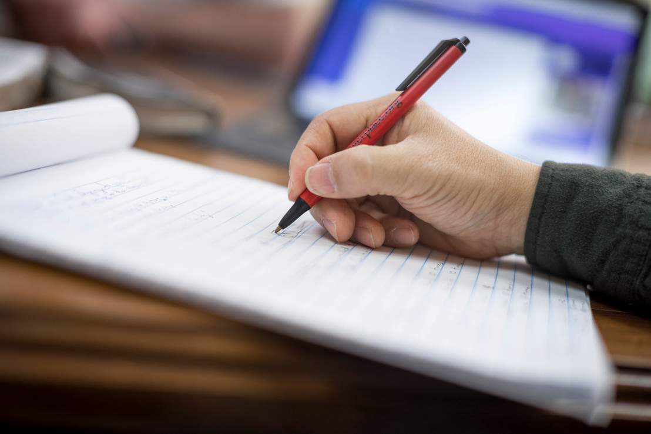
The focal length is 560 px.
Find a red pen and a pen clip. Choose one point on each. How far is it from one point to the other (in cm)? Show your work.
Red pen: pixel (392, 110), depth ≈ 27.3 cm
Pen clip: pixel (432, 60), depth ≈ 27.2 cm
Offset in the image plane ≈ 3.1 cm
Depth offset = 27.3 − 27.2 = 0.1 cm
Straight-line distance = √(offset in the image plane² + depth offset²) = √(3.1² + 0.1²) = 3.1 cm
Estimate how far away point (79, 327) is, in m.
0.187
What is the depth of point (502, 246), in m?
0.288
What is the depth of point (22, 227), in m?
0.211
